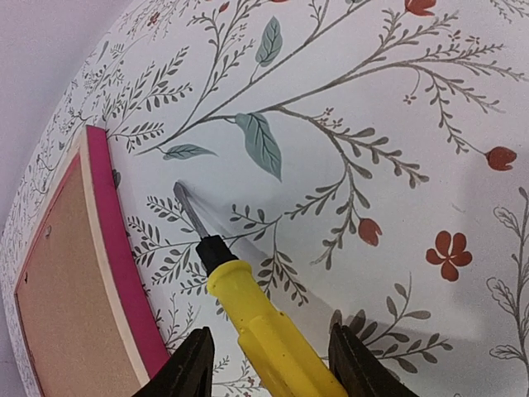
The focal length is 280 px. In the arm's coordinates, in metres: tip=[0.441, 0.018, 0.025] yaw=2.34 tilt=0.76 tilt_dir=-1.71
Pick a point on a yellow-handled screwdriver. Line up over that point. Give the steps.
Yellow-handled screwdriver: at (263, 335)
Spot straight below the gripper: (269, 341)
Offset right in the image ≈ 0.005 m (as if seen from straight overhead; perspective puts the point's pixel left of the landing spot)
Offset up in the image ≈ 0.006 m
Image right, in the arm's axes = (cos(yaw), sin(yaw)) = (cos(2.34), sin(2.34)) = (-0.696, 0.718)
Image up, in the arm's axes = (-sin(yaw), cos(yaw)) = (-0.718, -0.696)
Move = offset right × image right + offset up × image up = 0.005 × (-0.696, 0.718) + 0.006 × (-0.718, -0.696) = (-0.008, -0.001) m
Target = tip + move = (0.441, 0.018) + (-0.008, -0.001) = (0.433, 0.017) m
Distance to move = √((-0.008)² + (-0.001)²) = 0.008 m
Lined up before moving (within 0.02 m)? 0.008 < 0.02, so yes
